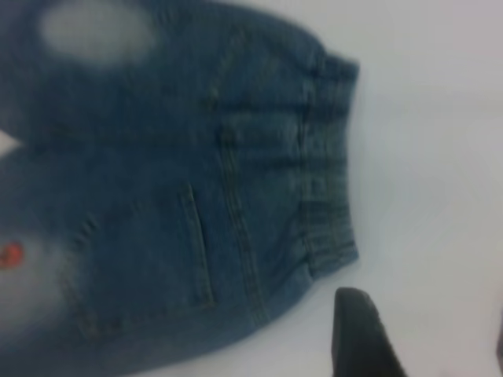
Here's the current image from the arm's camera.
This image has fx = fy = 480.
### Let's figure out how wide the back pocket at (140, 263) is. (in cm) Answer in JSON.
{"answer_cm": 12.8}

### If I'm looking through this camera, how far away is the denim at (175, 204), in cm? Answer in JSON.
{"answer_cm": 44.5}

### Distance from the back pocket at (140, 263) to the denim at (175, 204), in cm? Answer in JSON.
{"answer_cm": 6.2}

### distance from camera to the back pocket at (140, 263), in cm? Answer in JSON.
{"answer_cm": 42.8}

